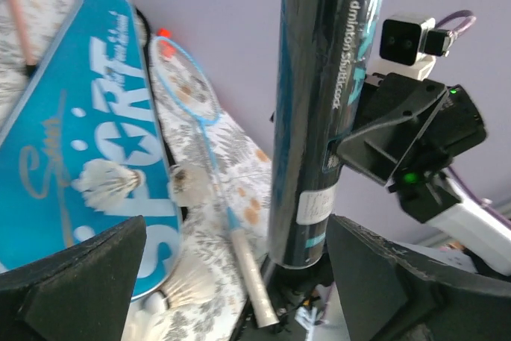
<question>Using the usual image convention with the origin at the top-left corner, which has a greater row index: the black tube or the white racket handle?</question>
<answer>The white racket handle.</answer>
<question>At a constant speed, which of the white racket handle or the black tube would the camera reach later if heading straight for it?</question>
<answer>The white racket handle.</answer>
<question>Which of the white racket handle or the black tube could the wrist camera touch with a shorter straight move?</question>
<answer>The black tube.</answer>
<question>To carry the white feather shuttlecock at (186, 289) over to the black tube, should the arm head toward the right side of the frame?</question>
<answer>Yes.</answer>
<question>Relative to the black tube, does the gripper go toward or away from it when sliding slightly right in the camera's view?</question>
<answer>Toward.</answer>
